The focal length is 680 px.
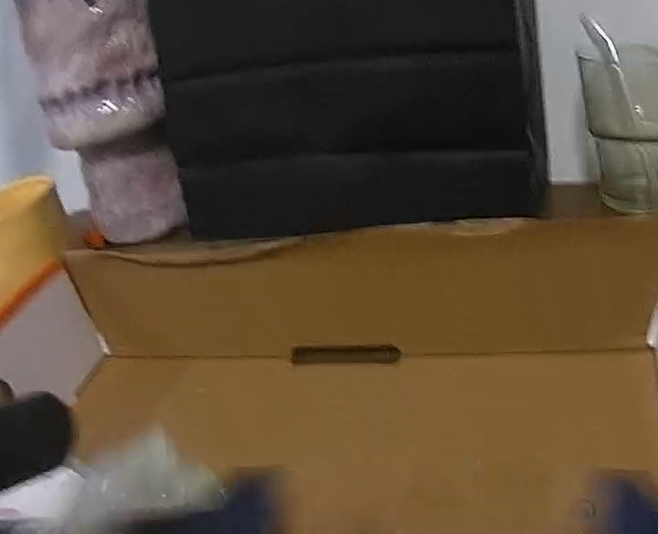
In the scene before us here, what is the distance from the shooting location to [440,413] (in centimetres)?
29.9

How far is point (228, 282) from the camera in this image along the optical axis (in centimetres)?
35.0

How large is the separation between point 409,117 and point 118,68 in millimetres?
232

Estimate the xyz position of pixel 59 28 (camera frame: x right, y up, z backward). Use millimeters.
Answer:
(-210, 181, -470)

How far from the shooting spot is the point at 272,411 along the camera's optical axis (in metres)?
0.327

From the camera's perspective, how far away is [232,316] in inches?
14.19

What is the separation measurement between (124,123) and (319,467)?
1.091 ft

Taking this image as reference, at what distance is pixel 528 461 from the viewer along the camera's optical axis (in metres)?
0.261

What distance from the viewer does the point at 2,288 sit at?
497mm

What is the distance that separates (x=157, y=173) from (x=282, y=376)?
265 millimetres

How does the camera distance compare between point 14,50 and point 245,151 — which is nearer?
point 245,151

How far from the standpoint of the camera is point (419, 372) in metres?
0.329

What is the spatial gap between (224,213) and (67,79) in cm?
16.5

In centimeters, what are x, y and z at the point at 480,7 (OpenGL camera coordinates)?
(8.1, 14.9, -36.3)

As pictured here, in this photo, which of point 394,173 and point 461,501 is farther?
point 394,173

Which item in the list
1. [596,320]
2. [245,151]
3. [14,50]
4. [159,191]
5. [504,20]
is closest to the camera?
[596,320]

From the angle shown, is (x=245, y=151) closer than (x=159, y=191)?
Yes

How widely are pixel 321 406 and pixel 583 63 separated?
29.1cm

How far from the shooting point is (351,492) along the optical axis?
269 mm

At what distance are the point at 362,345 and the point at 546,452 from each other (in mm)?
116

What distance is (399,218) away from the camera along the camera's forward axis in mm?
448

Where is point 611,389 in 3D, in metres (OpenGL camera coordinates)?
(0.125, -0.054, -0.283)

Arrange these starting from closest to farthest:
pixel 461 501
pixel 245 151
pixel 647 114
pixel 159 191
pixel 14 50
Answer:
pixel 461 501, pixel 647 114, pixel 245 151, pixel 159 191, pixel 14 50
